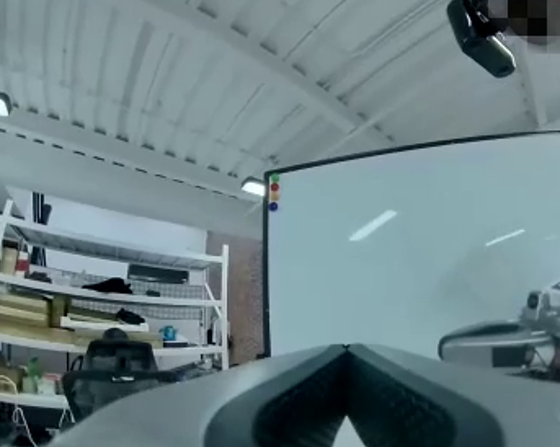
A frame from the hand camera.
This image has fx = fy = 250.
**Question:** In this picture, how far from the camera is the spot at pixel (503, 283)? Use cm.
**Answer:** 44.8 cm.

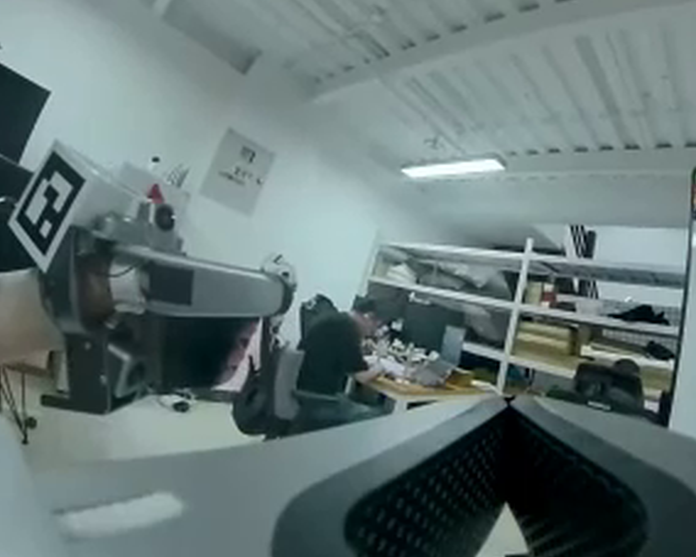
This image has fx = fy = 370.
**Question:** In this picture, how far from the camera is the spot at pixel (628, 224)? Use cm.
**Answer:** 258.4 cm.

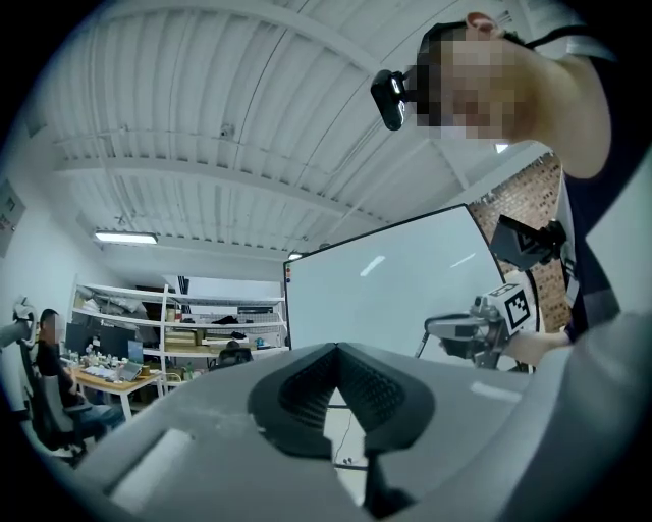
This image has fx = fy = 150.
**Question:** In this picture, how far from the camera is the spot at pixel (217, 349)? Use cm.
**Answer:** 167.3 cm.

